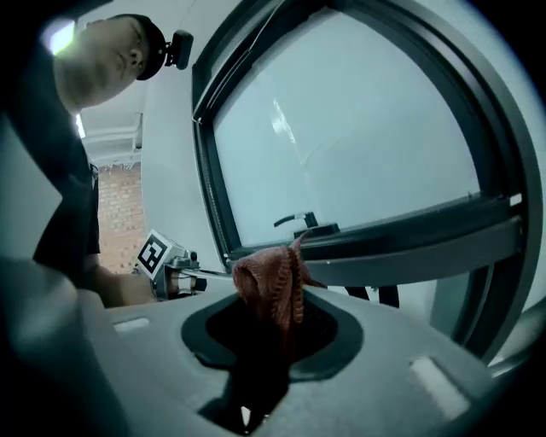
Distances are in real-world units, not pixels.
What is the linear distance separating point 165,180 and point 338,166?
0.65 m

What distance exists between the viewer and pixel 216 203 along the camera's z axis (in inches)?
20.79

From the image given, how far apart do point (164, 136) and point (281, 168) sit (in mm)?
629

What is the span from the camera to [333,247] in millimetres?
255

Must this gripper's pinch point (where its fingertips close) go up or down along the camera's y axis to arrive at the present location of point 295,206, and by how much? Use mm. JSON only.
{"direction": "up", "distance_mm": 86}

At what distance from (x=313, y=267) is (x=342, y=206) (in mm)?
157

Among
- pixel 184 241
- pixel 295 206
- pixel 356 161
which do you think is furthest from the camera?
pixel 184 241

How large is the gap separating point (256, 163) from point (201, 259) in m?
0.45

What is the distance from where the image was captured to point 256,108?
373 millimetres

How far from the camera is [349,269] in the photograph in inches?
9.23

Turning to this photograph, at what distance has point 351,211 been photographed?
0.27m

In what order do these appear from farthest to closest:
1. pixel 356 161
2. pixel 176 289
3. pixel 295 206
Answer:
pixel 295 206 > pixel 356 161 > pixel 176 289

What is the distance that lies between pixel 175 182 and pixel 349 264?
2.268 ft

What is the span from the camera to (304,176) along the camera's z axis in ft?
1.06

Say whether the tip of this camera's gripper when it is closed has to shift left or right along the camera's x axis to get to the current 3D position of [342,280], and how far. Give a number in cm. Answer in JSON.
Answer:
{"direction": "right", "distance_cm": 15.5}

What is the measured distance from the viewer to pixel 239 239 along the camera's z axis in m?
0.55

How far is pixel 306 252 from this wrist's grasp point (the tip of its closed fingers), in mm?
214

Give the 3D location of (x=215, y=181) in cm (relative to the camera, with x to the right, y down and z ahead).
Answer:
(-26.1, -16.6, 53.3)

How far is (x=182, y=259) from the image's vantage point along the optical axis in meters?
0.19

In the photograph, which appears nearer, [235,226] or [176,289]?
[176,289]

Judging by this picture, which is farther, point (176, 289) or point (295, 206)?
point (295, 206)

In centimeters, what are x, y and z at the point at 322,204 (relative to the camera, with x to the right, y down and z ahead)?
(11.8, -3.6, 30.8)

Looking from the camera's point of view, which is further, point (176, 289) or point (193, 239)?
point (193, 239)

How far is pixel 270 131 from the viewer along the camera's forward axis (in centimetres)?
36.2

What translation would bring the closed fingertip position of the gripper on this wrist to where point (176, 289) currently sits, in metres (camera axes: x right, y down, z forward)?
(-0.147, 0.059, 0.053)

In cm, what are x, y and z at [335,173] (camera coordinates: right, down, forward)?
(14.1, -10.4, 27.3)
